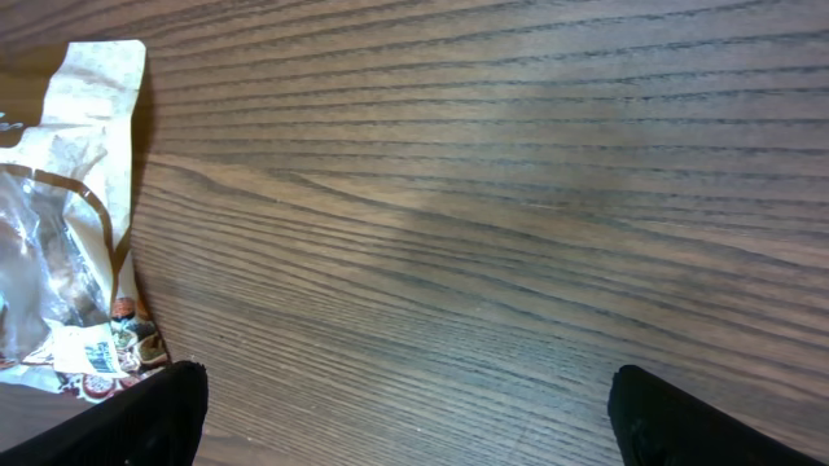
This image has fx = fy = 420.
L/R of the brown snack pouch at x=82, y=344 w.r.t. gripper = left
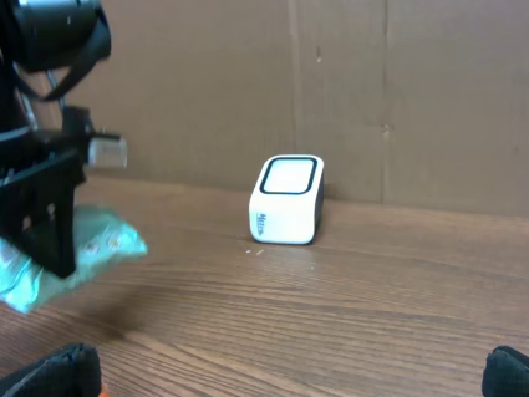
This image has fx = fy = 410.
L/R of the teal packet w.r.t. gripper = left
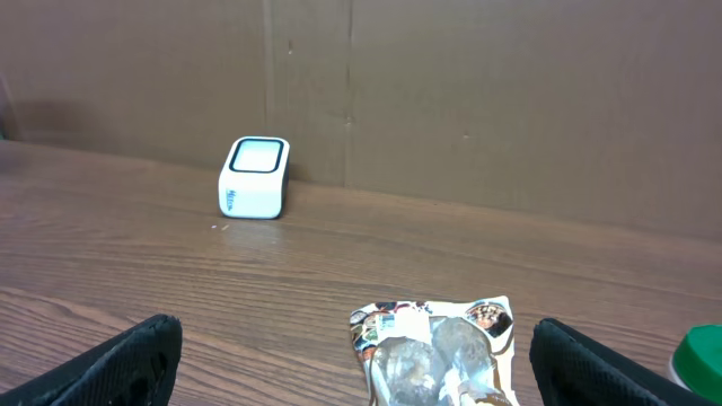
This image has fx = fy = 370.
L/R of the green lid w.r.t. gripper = right
